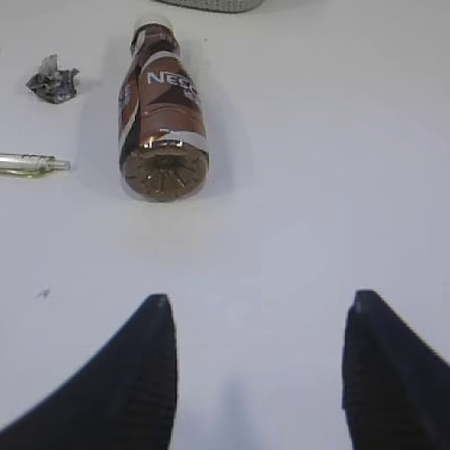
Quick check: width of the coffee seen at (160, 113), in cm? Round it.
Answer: That'd be about 5 centimetres.
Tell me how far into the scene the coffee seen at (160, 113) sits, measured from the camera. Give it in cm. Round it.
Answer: Roughly 37 centimetres from the viewpoint.
